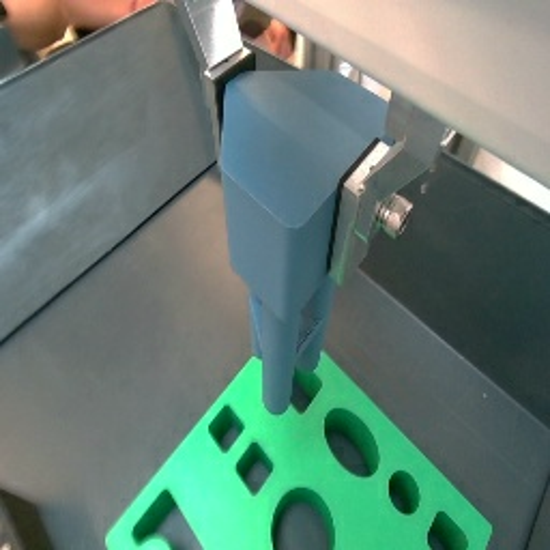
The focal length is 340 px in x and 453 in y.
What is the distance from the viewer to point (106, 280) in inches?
18.73

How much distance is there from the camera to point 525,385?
14.04 inches

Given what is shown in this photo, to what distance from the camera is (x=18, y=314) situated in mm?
442

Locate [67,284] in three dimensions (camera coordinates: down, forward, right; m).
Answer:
(0.011, 0.474, -0.286)

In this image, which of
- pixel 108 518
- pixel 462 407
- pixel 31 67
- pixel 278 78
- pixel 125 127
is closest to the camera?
pixel 278 78

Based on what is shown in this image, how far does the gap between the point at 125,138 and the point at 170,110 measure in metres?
0.078

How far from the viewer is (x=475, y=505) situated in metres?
0.328

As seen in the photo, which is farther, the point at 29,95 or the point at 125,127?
the point at 125,127

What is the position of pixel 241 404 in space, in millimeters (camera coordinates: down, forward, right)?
(97, 333, -27)

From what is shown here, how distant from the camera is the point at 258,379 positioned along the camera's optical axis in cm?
34.4

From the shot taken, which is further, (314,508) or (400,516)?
(314,508)

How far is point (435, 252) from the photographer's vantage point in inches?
14.45

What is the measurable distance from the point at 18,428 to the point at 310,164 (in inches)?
17.00

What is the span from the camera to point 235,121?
0.133 meters

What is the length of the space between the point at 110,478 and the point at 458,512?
13.28 inches

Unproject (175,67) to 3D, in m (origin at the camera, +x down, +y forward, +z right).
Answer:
(-0.239, 0.513, -0.144)

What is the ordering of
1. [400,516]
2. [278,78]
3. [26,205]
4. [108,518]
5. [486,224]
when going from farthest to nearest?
[26,205] → [108,518] → [486,224] → [400,516] → [278,78]

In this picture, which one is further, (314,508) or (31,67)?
(31,67)

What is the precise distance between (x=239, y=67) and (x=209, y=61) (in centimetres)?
1.3

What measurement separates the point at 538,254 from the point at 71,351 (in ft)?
1.690

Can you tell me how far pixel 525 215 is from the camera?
0.947ft

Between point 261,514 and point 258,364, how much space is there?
107 millimetres

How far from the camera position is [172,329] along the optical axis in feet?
1.424
